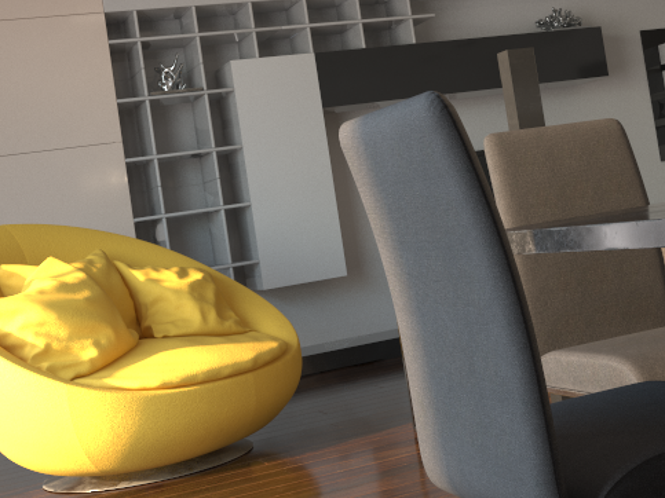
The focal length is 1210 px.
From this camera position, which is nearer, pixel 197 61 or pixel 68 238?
pixel 68 238

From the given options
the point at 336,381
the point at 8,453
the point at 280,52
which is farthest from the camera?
the point at 280,52

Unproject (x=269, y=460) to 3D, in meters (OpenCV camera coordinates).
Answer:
(-0.22, 0.76, 4.49)

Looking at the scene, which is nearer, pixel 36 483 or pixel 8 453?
pixel 8 453

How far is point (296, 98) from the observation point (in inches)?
269

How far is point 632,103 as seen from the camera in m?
7.97

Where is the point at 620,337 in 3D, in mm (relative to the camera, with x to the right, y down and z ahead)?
(605, 187, 2533)

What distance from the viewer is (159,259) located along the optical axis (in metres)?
5.43

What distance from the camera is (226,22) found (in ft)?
23.2

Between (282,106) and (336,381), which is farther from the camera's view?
(282,106)

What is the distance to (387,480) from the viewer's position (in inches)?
151

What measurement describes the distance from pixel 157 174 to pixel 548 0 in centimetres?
292

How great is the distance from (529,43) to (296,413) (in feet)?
9.93

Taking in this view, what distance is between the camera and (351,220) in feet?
24.0

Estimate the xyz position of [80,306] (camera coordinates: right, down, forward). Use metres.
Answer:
(-0.90, 0.20, 4.46)

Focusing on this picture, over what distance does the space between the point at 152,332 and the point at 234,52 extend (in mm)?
2629

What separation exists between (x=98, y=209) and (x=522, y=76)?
329 centimetres

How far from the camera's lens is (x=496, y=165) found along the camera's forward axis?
2680 mm

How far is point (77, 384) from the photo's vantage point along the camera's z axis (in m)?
4.13

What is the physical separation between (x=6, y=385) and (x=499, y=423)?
2891 millimetres

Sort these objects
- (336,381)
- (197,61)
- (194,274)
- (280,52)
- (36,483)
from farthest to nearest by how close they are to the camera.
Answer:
1. (280,52)
2. (197,61)
3. (336,381)
4. (194,274)
5. (36,483)

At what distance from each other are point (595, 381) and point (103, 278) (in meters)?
2.94

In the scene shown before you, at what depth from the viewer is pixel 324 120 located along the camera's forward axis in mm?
7279
